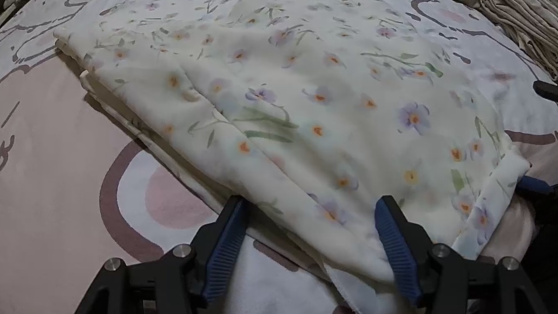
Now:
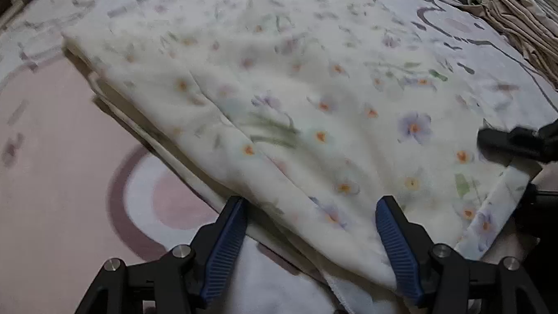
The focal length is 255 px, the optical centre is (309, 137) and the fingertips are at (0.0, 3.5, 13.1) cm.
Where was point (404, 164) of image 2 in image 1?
[403, 157]
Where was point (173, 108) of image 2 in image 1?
[165, 104]
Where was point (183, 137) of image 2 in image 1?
[175, 134]
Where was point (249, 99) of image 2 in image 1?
[243, 94]
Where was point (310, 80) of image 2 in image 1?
[305, 72]
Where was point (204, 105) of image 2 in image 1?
[196, 101]
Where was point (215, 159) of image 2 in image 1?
[210, 157]
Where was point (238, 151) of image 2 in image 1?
[233, 149]
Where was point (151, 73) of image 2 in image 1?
[142, 69]
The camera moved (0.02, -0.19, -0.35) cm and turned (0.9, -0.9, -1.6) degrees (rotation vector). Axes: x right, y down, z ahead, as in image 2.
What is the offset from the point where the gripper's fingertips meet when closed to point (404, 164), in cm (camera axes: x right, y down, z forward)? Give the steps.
In image 1: (403, 157)
Lens distortion: small
With the camera's turn undone = (403, 157) rotated by (-0.9, 0.9, 1.6) degrees = (407, 164)
Disparity in x = 407 - 404 = 3 px, too small to triangulate
Estimated depth ≈ 12.5 cm
Right of the camera ≈ 4.9 cm
Down from the camera ≈ 1.4 cm
Offset = (right, down, depth) - fingertips = (4.9, 1.4, 12.5) - (0.0, 3.5, 13.1) = (4.9, -2.1, -0.6) cm
Is that point where the fingertips would close? no
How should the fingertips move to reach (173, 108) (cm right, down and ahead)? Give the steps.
In image 1: (165, 104)
Lens distortion: too large to triangulate
Estimated depth ≈ 12.6 cm
Right of the camera ≈ -7.5 cm
Down from the camera ≈ -1.6 cm
Offset = (right, down, depth) - fingertips = (-7.5, -1.6, 12.6) - (0.0, 3.5, 13.1) = (-7.5, -5.1, -0.5) cm
Is that point where the fingertips would close? no
